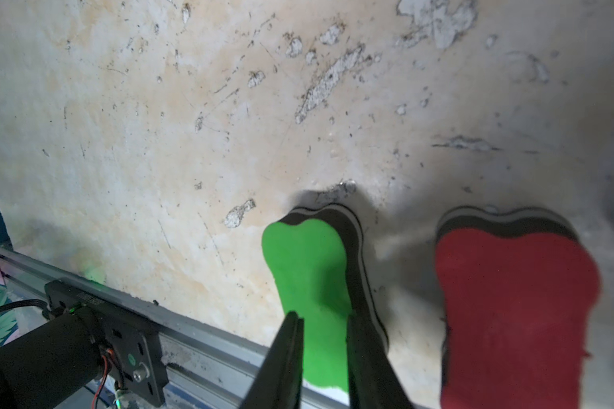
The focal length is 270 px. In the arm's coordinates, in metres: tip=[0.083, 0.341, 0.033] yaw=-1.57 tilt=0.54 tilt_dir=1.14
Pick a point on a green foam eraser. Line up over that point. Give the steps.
Green foam eraser: at (307, 271)
Going straight down, the gripper lands at: (324, 316)
Error right in the image ≈ -0.008 m
Error up in the image ≈ 0.014 m
Image right, in the arm's axes = (cos(yaw), sin(yaw)) = (cos(-1.57), sin(-1.57)) = (0.001, -1.000)
Image up, in the arm's axes = (-sin(yaw), cos(yaw)) = (1.000, 0.001)
Move = error right * image right + error up * image up = -0.008 * (0.001, -1.000) + 0.014 * (1.000, 0.001) = (0.014, 0.008) m
New position = tip + move = (0.083, 0.341) + (0.014, 0.008) = (0.097, 0.349) m
Distance to move = sqrt(0.014^2 + 0.008^2) = 0.016 m
Already lined up (within 0.02 m)? 0.016 < 0.02, so yes
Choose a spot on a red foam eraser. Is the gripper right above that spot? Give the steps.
Red foam eraser: at (514, 304)
Going straight down, the gripper lands at: (324, 316)
Error right in the image ≈ 0.055 m
Error up in the image ≈ 0.023 m
Image right, in the arm's axes = (cos(yaw), sin(yaw)) = (cos(-1.57), sin(-1.57)) = (0.001, -1.000)
Image up, in the arm's axes = (-sin(yaw), cos(yaw)) = (1.000, 0.001)
Move = error right * image right + error up * image up = 0.055 * (0.001, -1.000) + 0.023 * (1.000, 0.001) = (0.023, -0.055) m
New position = tip + move = (0.083, 0.341) + (0.023, -0.055) = (0.106, 0.286) m
Distance to move = sqrt(0.023^2 + (-0.055)^2) = 0.060 m
Lined up (within 0.02 m)? 0.060 >= 0.02, so no
